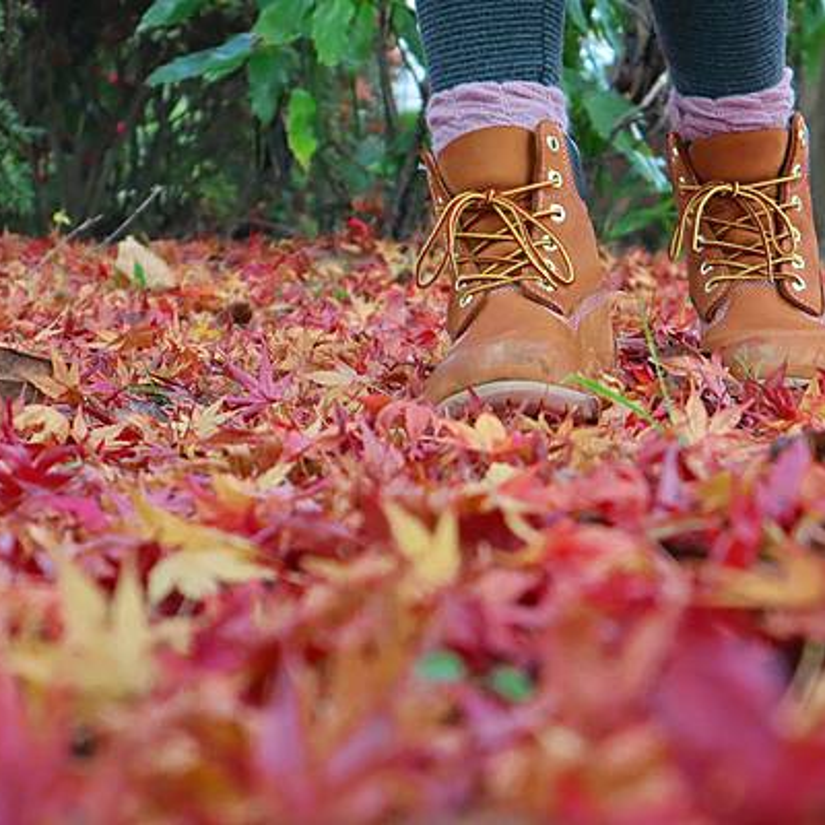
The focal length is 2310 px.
width across the tan leather boot at (x=516, y=273): 11 cm
